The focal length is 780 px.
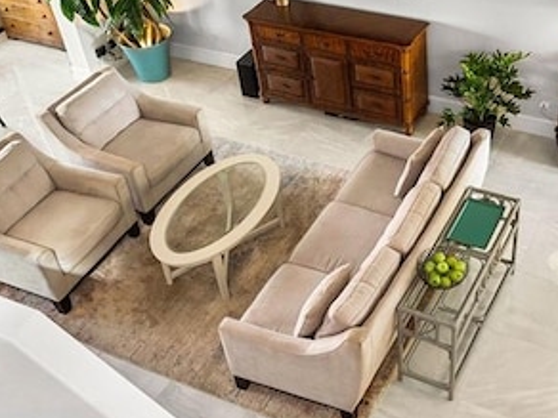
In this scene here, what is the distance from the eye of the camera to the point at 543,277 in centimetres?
507

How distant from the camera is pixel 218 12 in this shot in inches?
289

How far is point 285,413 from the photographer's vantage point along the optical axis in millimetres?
4597

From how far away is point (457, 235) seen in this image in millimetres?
4567

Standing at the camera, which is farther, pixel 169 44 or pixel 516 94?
pixel 169 44

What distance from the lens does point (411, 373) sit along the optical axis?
460cm

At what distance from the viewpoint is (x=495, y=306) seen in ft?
16.2

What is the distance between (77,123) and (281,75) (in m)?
1.76

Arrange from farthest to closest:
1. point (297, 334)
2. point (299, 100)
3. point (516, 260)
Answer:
point (299, 100) → point (516, 260) → point (297, 334)

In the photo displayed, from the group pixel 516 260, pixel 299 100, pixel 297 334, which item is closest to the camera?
pixel 297 334

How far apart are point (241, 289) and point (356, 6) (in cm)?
263

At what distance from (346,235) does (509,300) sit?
114 centimetres

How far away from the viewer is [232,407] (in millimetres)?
4687

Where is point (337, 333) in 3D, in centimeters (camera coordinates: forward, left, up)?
(412, -31, -65)

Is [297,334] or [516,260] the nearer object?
[297,334]

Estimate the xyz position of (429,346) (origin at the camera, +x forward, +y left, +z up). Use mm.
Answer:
(4794, -927, -848)

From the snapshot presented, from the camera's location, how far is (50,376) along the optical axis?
3.13m

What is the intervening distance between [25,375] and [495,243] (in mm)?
2633

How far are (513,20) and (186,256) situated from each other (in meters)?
2.98

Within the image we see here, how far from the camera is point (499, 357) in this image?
4.64 metres

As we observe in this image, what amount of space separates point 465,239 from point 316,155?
2157 millimetres

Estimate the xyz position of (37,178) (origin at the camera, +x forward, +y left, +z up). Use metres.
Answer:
(5.68, 1.64, 0.22)

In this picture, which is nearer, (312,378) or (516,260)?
(312,378)
